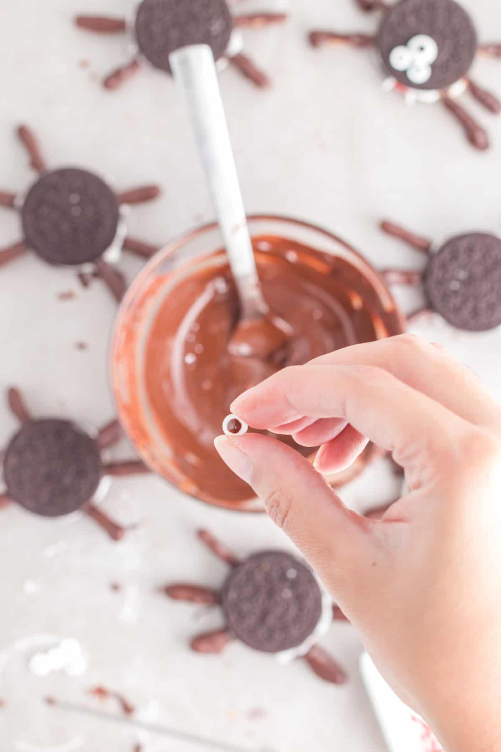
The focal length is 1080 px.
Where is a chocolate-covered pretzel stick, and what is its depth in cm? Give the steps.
Position in the image: (341, 39)
Opposite edges: (309, 37), (375, 41)
Span in pixels = √((375 − 309)² + (41 − 37)²) = 66 px
True span ≈ 3.2 cm
Distance = focal length × true span ÷ span in pixels = 1080 × 3.2 ÷ 66 = 52.4 cm
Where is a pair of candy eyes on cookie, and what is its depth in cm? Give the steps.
Position in the image: (415, 58)
Opposite edges: (402, 71), (433, 38)
Span in pixels = √((433 − 402)² + (71 − 38)²) = 45 px
True span ≈ 2.1 cm
Distance = focal length × true span ÷ span in pixels = 1080 × 2.1 ÷ 45 = 50.4 cm
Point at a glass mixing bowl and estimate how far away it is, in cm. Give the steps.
Position in the image: (153, 301)
Opposite edges: (119, 413), (333, 235)
Span in pixels = √((333 − 119)² + (413 − 235)²) = 278 px
True span ≈ 12.3 cm
Distance = focal length × true span ÷ span in pixels = 1080 × 12.3 ÷ 278 = 47.8 cm
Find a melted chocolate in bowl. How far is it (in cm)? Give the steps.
Position in the image: (216, 374)
Opposite edges: (132, 435), (358, 255)
Span in pixels = √((358 − 132)² + (435 − 255)²) = 289 px
True span ≈ 13.2 cm
Distance = focal length × true span ÷ span in pixels = 1080 × 13.2 ÷ 289 = 49.3 cm
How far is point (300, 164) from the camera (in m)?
0.513
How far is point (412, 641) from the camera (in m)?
0.345
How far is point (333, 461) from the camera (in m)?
0.405
